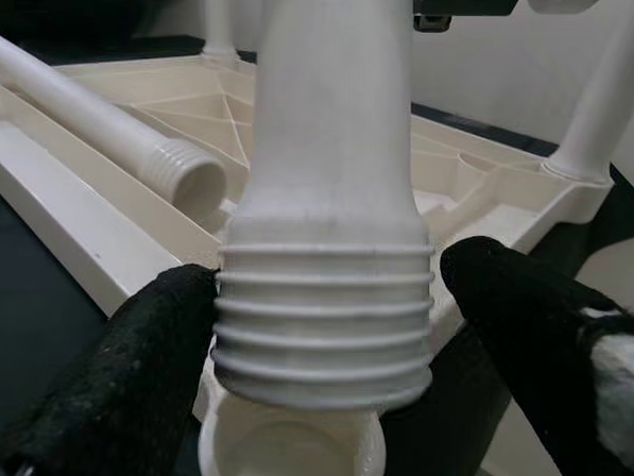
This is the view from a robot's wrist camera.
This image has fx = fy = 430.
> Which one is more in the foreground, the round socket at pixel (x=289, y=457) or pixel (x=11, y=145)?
The round socket at pixel (x=289, y=457), by the look of it.
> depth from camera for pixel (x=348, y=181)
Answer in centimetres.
The depth is 8.2 centimetres.
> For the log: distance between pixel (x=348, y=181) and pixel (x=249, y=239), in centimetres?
Roughly 2.2 centimetres.
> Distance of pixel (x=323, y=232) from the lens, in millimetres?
Looks like 78 millimetres.
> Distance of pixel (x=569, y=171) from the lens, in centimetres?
It's roughly 34.6 centimetres from the lens.
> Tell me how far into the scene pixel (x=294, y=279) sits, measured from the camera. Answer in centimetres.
I'd estimate 7.5 centimetres.
